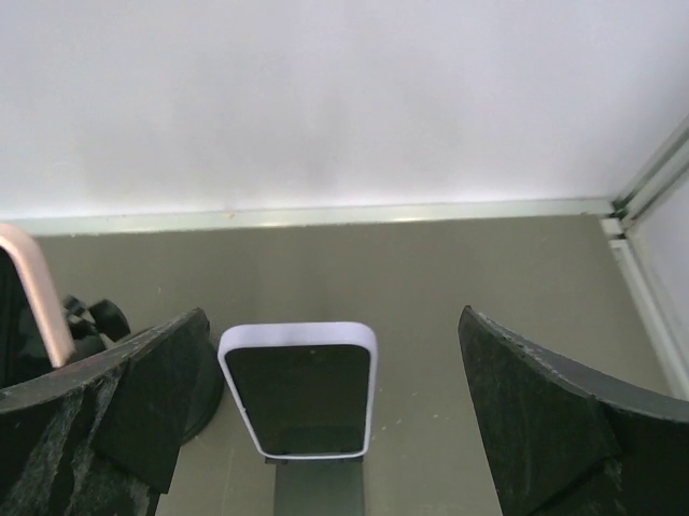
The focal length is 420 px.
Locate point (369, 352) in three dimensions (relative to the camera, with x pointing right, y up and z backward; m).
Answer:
(0.012, -0.042, -0.197)

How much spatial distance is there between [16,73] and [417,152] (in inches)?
14.05

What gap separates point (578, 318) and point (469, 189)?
17.9 cm

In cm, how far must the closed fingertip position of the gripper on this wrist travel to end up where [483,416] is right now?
5.8

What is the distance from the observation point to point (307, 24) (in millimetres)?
319

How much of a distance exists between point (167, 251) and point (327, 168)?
0.636 ft

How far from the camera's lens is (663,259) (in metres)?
0.466

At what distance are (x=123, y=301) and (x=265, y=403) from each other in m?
0.267

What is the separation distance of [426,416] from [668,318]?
0.276 meters

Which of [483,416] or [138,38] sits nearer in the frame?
[483,416]

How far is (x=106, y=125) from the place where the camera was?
387mm

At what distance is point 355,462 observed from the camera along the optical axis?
343mm

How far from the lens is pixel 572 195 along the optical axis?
502mm

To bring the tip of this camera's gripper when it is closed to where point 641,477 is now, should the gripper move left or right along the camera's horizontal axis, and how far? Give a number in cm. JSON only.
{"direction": "right", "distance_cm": 4.8}

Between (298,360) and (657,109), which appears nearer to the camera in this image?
(298,360)

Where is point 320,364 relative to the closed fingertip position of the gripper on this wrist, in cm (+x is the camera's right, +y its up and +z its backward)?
(-0.8, -3.0, -5.4)

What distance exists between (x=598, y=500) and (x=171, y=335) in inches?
4.14

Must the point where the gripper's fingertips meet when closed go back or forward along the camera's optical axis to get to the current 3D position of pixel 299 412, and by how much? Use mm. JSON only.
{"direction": "forward", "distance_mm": 91}

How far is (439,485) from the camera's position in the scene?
34.1cm

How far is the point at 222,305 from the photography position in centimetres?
42.1

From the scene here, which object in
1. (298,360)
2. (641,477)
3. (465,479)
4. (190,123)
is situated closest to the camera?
(641,477)

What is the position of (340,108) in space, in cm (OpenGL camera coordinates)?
(-0.3, 14.1, -38.5)

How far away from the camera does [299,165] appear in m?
0.441

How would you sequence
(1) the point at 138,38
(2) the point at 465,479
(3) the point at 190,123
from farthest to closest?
(3) the point at 190,123
(2) the point at 465,479
(1) the point at 138,38

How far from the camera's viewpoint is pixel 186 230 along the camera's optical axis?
466mm

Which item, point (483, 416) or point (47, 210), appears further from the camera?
point (47, 210)

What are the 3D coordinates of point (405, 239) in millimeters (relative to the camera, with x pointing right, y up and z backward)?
(67, 24, -463)
